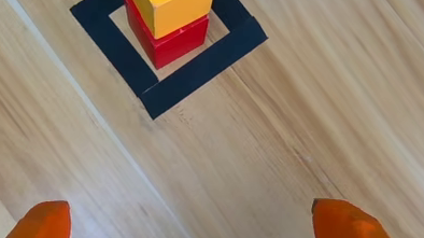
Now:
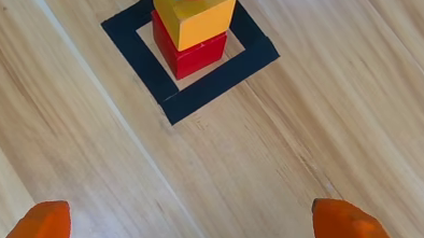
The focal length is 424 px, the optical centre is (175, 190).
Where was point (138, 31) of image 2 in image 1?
[111, 16]
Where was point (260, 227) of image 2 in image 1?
[253, 227]
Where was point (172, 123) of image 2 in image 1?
[153, 117]
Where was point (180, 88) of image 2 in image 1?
[160, 78]
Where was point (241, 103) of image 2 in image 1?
[228, 93]
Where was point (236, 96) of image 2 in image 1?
[221, 85]
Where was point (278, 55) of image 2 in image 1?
[266, 37]
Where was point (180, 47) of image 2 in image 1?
[156, 35]
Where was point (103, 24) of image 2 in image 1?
[72, 9]
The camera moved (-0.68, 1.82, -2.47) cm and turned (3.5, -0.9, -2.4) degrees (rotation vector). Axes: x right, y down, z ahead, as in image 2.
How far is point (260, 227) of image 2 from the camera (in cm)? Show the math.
Same point in image 1: (253, 227)
Lens distortion: small
Corrected for the turn = (253, 227) rotated by (-3.5, 0.9, 2.4) degrees = (258, 257)
Shift in y = 257 - 227 = 30 px
Pixels from centre = 257 - 190 = 67 px
Depth = (focal length · move down - pixels from centre · move ahead) / shift = (424 · 1.82 - 67 · (-2.47)) / 30 = (771.68 - (-165.49)) / 30 = 937.17 / 30 = 31.2 cm
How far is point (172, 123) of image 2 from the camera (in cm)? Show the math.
Same point in image 1: (153, 117)
Lens distortion: small
Corrected for the turn = (153, 117) rotated by (-3.5, 0.9, 2.4) degrees = (162, 143)
Shift in y = 143 - 123 = 20 px
Pixels from centre = 143 - 190 = -47 px
Depth = (focal length · move down - pixels from centre · move ahead) / shift = (424 · 1.82 - (-47) · (-2.47)) / 20 = (771.68 - 116.09) / 20 = 655.59 / 20 = 32.8 cm
